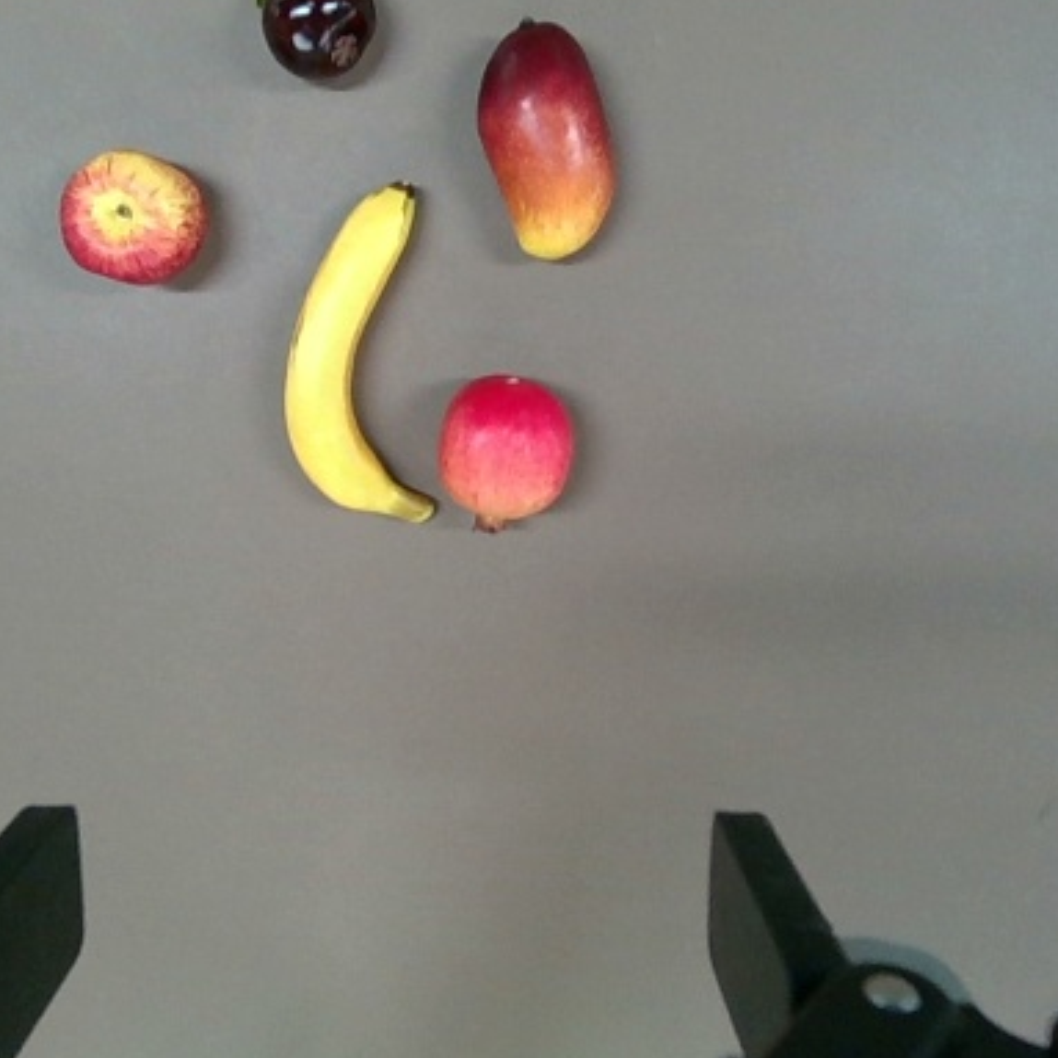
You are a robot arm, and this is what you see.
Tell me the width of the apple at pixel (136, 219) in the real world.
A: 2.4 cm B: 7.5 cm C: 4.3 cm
B

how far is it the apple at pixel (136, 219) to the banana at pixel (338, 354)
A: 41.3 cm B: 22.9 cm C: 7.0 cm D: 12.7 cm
D

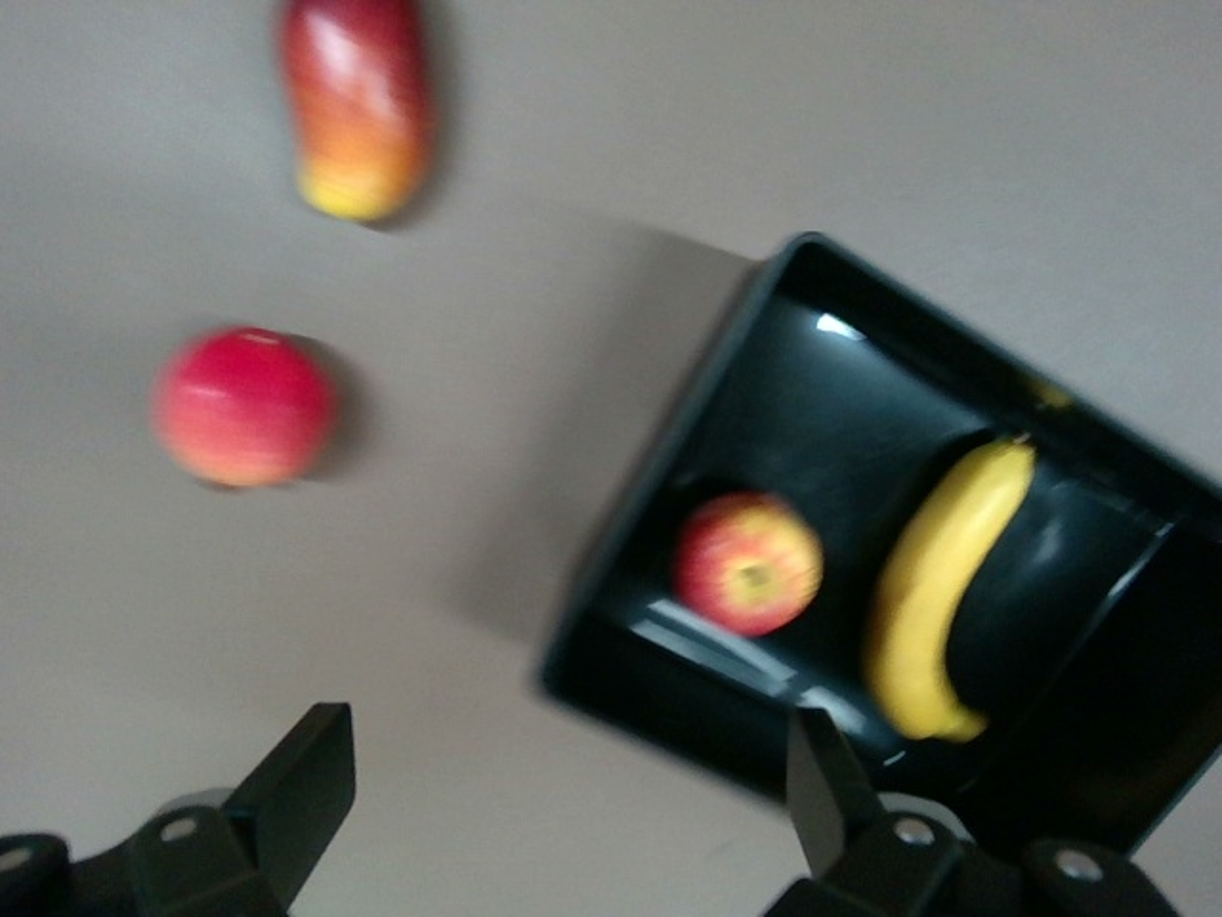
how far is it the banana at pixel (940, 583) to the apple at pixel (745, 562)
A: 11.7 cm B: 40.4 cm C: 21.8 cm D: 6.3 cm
A

